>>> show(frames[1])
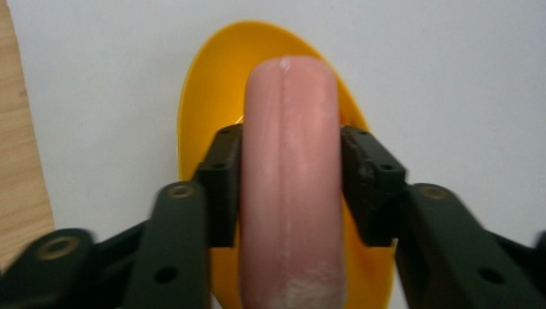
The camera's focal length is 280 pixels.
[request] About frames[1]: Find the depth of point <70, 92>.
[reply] 15.8 centimeters
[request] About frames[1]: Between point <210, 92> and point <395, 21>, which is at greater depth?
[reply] Point <395, 21>
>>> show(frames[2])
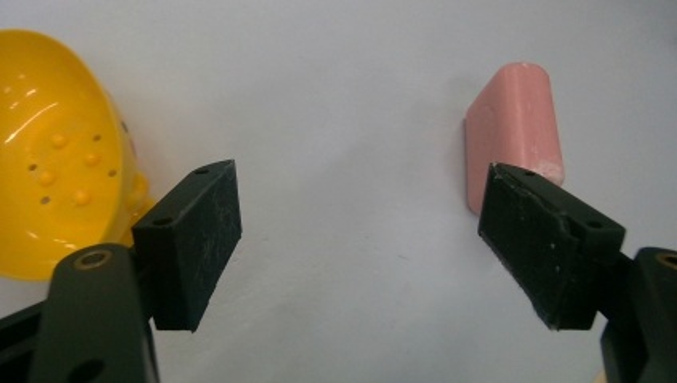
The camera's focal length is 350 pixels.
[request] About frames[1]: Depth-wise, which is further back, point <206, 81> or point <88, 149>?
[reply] Point <88, 149>
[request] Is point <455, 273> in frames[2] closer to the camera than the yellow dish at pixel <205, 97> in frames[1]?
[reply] No
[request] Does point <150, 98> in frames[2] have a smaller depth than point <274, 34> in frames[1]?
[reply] No
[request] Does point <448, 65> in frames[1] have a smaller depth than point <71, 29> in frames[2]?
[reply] Yes
